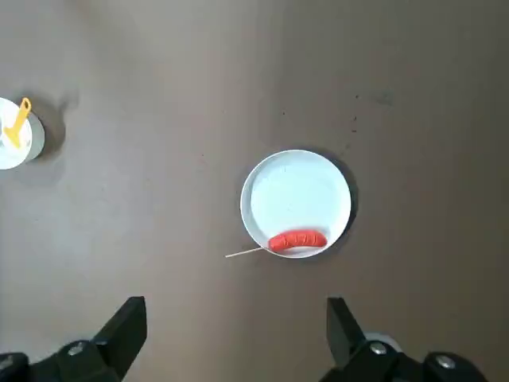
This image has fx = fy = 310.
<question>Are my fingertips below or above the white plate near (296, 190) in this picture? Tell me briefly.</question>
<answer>The fingertips appear below the white plate near (296, 190) in the picture.</answer>
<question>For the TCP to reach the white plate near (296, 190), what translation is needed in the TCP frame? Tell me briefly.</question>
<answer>The white plate near (296, 190) is 7.6cm right, 1.4cm up and 37.6cm forward.</answer>
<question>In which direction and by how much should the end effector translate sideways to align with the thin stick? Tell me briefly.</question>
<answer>Roughly 1.3cm right.</answer>
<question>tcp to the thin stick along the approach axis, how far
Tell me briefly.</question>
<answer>37.9cm more.</answer>
